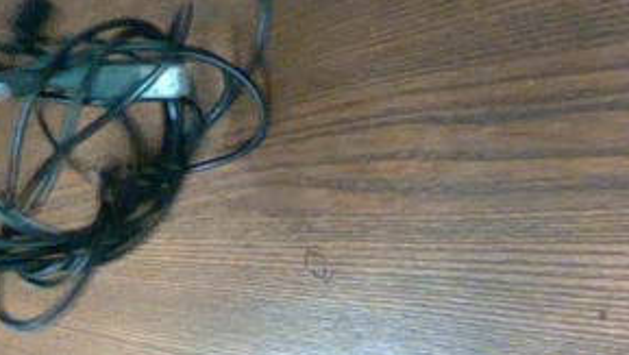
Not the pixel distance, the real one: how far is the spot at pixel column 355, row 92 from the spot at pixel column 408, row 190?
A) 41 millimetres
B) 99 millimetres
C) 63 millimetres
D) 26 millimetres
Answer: A) 41 millimetres
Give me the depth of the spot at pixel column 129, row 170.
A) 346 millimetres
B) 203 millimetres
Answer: A) 346 millimetres
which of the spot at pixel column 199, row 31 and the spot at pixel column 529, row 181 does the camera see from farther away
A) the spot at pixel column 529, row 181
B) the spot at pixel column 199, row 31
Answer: B) the spot at pixel column 199, row 31
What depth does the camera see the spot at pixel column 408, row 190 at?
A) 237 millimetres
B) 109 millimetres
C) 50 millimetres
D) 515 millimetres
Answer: A) 237 millimetres
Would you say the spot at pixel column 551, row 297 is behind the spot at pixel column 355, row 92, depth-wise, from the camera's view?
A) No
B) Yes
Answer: A) No
